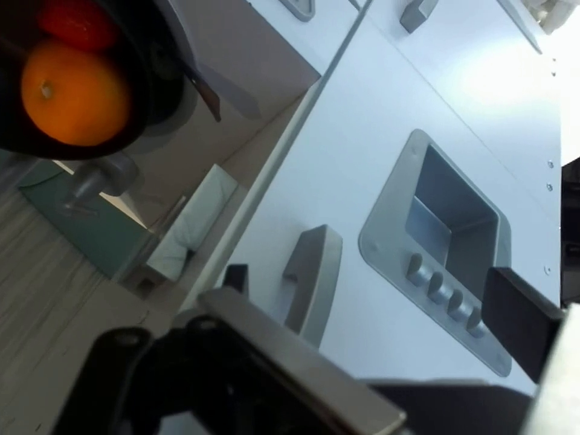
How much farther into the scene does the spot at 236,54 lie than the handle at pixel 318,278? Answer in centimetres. 9.3 centimetres
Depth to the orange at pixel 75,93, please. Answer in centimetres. 29.0 centimetres
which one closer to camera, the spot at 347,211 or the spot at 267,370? The spot at 267,370
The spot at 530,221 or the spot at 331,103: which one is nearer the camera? The spot at 331,103
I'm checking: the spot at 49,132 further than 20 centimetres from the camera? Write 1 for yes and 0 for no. 1
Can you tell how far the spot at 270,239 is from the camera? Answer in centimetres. 20.4 centimetres
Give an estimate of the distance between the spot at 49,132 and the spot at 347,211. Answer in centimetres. 21.7 centimetres
